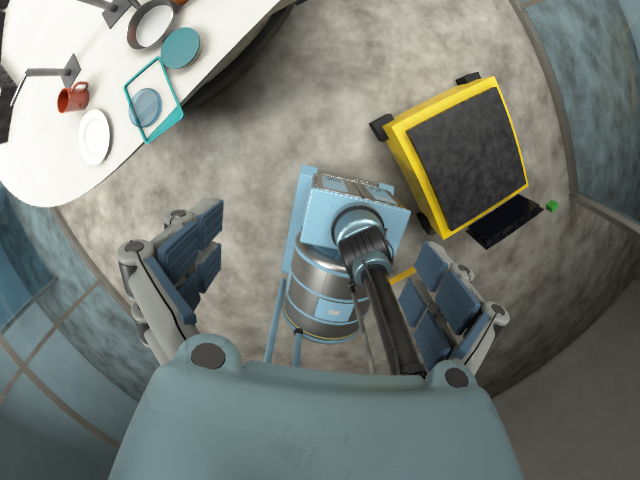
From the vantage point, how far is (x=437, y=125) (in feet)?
3.30

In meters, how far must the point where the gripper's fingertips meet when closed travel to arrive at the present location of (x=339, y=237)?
0.66

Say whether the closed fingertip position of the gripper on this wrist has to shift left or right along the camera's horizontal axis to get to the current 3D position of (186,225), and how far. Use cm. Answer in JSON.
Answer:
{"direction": "left", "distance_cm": 5.7}

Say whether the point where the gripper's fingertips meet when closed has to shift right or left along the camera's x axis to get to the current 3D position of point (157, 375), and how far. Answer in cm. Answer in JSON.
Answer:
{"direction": "left", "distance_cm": 3.2}

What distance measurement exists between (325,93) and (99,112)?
113.3 centimetres

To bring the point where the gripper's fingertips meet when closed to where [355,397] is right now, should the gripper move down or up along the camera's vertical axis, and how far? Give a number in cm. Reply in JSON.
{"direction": "down", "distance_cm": 2.3}

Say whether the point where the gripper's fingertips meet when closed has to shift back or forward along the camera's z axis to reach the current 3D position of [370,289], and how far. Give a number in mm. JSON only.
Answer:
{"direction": "forward", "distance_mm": 463}

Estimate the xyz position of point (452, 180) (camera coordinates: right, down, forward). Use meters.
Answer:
(0.674, -0.302, 1.122)

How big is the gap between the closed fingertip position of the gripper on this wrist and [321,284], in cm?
85.2

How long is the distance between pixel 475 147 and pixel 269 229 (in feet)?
4.34

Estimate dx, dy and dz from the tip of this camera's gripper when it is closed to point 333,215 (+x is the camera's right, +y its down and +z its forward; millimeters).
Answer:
(50, -101, 780)

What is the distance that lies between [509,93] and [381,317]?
5.825 ft

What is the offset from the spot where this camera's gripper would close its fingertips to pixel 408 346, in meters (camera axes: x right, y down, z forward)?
(0.181, 0.209, 0.309)

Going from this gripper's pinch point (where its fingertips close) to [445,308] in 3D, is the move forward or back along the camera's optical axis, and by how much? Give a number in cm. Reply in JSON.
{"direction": "back", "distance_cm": 3.9}

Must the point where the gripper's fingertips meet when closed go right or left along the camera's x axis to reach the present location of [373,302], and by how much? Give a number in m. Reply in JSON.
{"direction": "right", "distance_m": 0.129}

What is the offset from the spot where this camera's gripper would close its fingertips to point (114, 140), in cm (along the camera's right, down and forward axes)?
(-61.0, -30.5, 37.3)

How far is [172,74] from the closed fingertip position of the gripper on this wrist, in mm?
652

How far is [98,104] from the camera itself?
464mm

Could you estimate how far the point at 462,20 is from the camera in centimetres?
96.4

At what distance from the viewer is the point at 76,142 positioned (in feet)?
1.66
